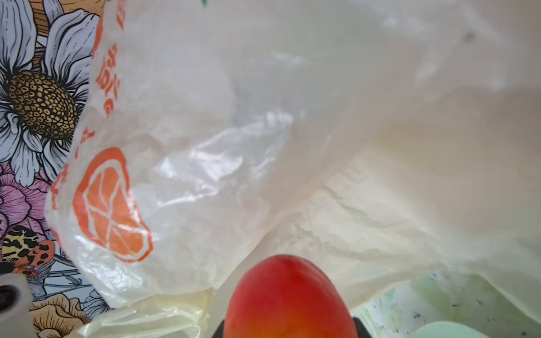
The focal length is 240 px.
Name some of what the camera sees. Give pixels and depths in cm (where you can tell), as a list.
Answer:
- bag (290, 122)
- mango (290, 320): 6.3 cm

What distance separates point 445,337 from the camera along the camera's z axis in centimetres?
11.4

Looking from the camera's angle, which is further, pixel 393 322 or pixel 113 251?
pixel 393 322

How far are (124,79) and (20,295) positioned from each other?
0.204m

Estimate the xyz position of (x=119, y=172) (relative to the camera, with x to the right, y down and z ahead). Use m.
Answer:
(-0.082, 0.003, 0.142)

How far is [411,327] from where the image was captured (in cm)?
17.7

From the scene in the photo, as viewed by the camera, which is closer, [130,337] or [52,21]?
[130,337]

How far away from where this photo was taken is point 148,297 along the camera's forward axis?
16.6 centimetres

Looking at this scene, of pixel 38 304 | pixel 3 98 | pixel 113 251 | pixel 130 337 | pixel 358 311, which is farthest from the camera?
pixel 38 304

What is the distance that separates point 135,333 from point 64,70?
46.2cm

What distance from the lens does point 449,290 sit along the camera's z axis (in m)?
0.157

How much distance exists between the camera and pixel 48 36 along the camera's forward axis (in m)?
0.441

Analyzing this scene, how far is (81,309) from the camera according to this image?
58.5cm

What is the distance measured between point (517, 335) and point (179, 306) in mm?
228

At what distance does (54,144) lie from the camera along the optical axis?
0.477m

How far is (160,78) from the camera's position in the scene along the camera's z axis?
13.4cm

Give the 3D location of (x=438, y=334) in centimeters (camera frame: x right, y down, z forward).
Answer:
(9.1, 8.3, 11.5)

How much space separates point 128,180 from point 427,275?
0.691 ft
